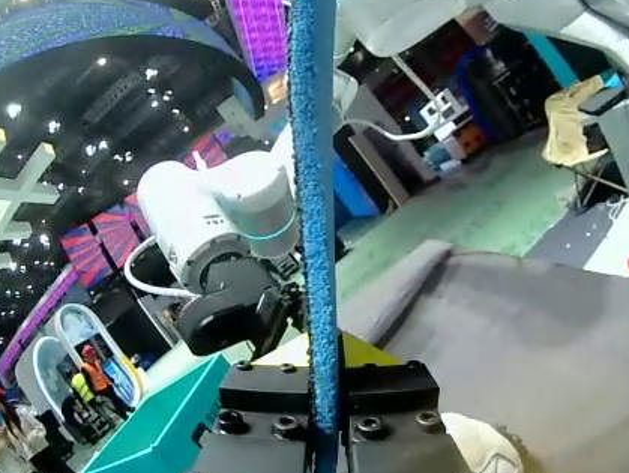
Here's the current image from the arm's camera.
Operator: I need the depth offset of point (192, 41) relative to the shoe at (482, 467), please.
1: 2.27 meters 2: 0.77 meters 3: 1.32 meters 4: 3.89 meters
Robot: 4
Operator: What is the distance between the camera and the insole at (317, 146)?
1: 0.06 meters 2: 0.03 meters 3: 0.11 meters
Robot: 1
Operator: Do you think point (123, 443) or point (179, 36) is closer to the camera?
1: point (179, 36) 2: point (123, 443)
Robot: 2
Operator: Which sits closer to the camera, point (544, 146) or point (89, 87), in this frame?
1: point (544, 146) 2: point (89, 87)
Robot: 1
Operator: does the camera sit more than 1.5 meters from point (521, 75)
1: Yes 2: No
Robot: 1
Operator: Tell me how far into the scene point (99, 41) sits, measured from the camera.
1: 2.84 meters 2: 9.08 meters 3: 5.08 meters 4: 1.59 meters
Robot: 1
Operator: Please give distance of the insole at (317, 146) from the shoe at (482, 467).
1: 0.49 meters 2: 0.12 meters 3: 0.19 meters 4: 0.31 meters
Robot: 3
